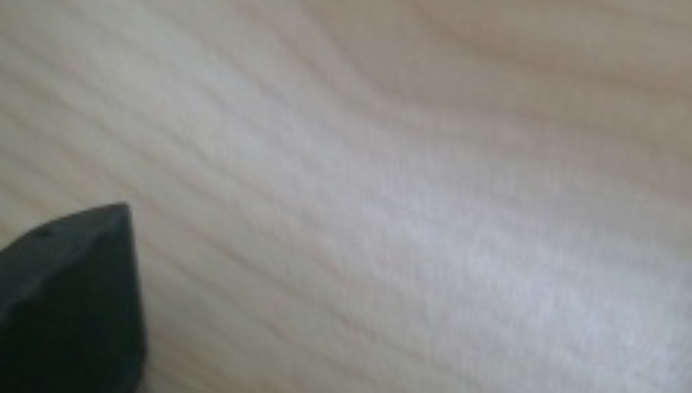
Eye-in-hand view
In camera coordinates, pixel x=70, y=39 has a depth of 12.2 cm.
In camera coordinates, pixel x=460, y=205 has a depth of 10.4 cm.
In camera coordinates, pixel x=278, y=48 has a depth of 11.7 cm.
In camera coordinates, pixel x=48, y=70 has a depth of 12.0 cm.
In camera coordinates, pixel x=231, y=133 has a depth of 11.2 cm.
